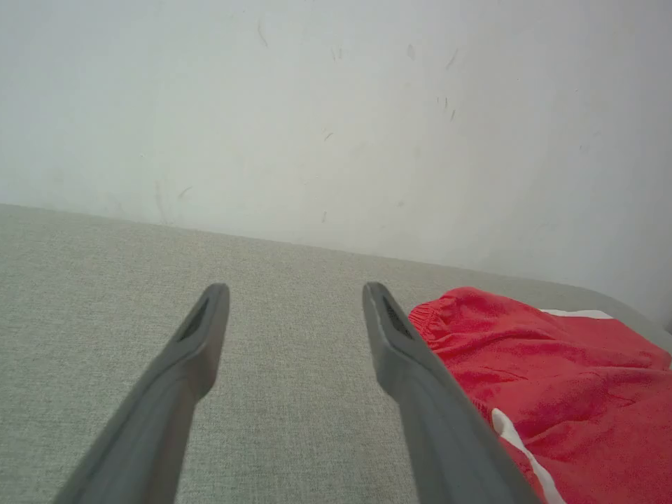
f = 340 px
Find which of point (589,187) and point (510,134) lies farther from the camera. Point (589,187).
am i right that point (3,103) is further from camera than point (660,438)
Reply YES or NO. YES.
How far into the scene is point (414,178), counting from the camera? 572 millimeters.
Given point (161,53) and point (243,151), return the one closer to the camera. Point (161,53).
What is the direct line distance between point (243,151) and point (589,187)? 622 millimeters.
